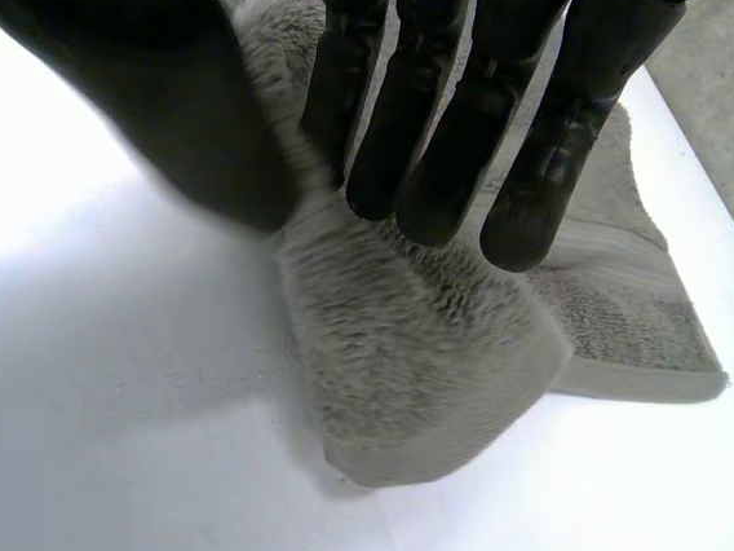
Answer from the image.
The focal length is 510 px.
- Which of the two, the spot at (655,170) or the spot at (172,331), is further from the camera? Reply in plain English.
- The spot at (655,170), by depth.
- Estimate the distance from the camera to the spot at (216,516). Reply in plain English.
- The camera is 0.199 m from the spot at (216,516).
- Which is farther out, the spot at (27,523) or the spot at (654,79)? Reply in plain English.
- It would be the spot at (654,79).
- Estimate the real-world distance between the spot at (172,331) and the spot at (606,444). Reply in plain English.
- Just about 0.262 m.
